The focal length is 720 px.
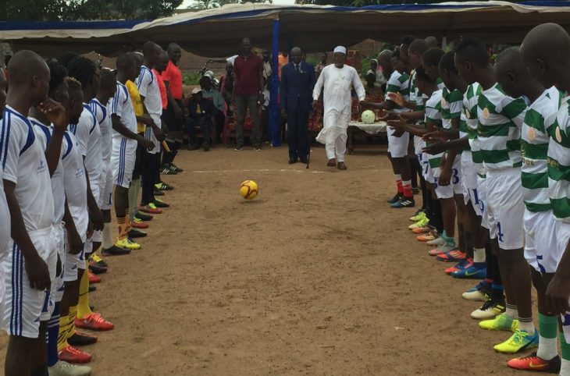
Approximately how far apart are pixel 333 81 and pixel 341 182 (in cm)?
239

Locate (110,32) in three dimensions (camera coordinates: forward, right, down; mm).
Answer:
(18156, -4396, -3924)

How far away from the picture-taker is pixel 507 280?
537cm

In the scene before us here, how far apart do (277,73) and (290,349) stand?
42.8 feet

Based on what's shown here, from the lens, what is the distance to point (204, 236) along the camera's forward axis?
29.7ft

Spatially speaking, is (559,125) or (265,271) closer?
(559,125)

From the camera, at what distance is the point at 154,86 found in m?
9.89

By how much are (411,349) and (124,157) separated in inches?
177

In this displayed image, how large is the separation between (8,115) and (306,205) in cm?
743

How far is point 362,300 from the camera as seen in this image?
642cm

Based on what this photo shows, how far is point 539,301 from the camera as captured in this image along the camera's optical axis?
4.69 metres

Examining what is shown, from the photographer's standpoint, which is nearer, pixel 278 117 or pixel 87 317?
pixel 87 317

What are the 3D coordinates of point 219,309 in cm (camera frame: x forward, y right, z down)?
(623, -56, 105)

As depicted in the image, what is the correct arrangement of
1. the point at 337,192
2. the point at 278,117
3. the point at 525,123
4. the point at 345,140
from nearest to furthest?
the point at 525,123 < the point at 337,192 < the point at 345,140 < the point at 278,117

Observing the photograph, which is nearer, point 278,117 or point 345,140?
point 345,140

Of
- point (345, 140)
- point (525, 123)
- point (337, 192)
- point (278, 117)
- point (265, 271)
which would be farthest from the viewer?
point (278, 117)

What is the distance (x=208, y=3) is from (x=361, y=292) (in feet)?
198

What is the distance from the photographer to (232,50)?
20172 millimetres

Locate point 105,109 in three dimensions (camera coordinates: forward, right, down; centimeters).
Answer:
(707, -176, -77)

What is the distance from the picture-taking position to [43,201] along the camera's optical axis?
12.9ft

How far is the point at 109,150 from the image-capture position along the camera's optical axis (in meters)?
7.53

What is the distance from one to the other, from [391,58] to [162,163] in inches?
221

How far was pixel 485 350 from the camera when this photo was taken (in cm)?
521
